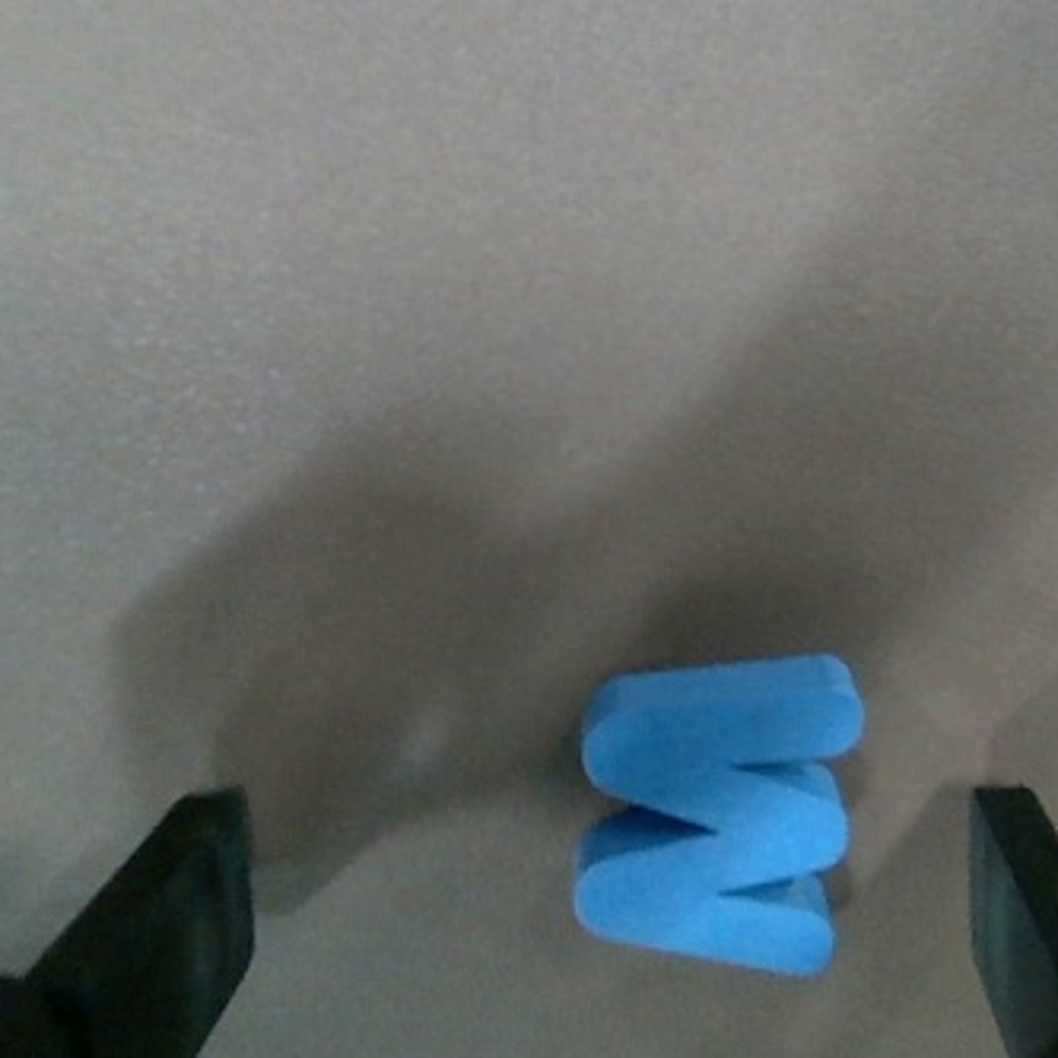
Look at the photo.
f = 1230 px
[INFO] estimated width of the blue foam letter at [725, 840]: 1.1 inches.
